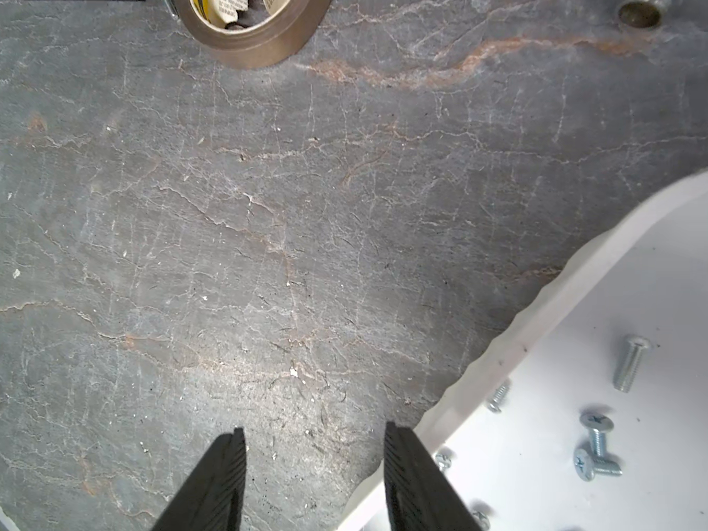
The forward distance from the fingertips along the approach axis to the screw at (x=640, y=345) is 6 centimetres.
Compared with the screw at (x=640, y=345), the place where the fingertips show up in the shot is lower.
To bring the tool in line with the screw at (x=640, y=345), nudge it right.
